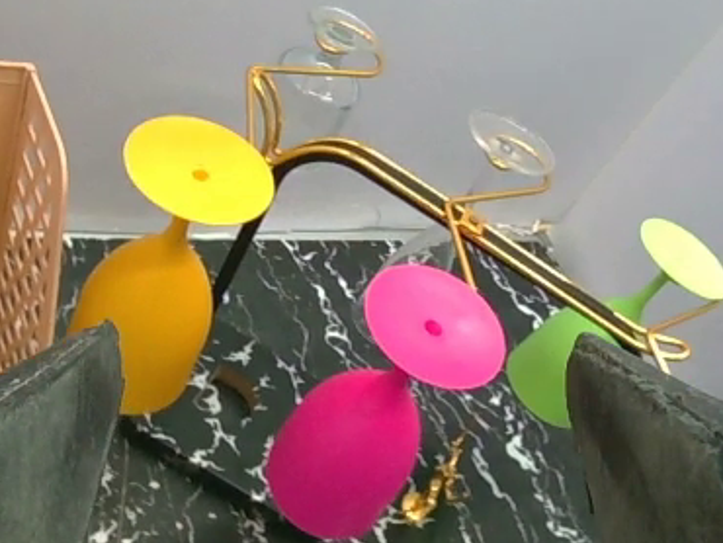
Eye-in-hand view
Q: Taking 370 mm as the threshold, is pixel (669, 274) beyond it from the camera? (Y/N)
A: Y
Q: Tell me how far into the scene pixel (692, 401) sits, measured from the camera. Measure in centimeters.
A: around 10.5 cm
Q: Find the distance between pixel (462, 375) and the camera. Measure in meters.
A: around 0.364 m
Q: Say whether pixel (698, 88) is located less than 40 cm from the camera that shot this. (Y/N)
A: N
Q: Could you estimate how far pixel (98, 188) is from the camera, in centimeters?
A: around 71.9 cm
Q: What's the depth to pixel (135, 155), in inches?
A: around 14.3 in
